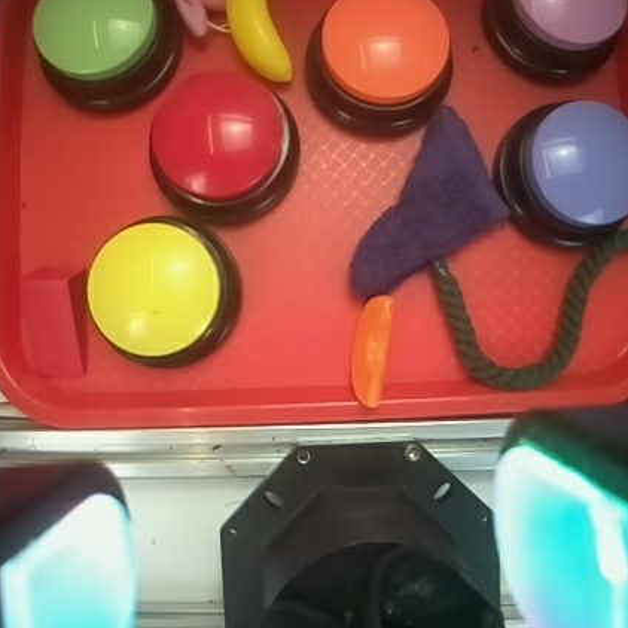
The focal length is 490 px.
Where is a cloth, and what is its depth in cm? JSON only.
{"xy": [430, 206], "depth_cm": 27.4}
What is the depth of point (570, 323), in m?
0.282
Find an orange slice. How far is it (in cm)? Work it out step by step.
Pixel: (371, 351)
Edge pixels: (362, 406), (378, 296)
Size in the image = sqrt((378 - 362)**2 + (406 - 296)**2) = 111 px
Physical size ~ 6.1 cm
Depth = focal length * physical size / size in the image = 490 * 6.1 / 111 = 26.9 cm
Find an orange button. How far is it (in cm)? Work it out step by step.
Pixel: (387, 40)
Edge pixels: (320, 43), (450, 43)
Size in the image = 450 - 320 = 130 px
Physical size ~ 7.0 cm
Depth = focal length * physical size / size in the image = 490 * 7.0 / 130 = 26.4 cm
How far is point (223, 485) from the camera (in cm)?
28.2
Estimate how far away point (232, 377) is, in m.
0.287
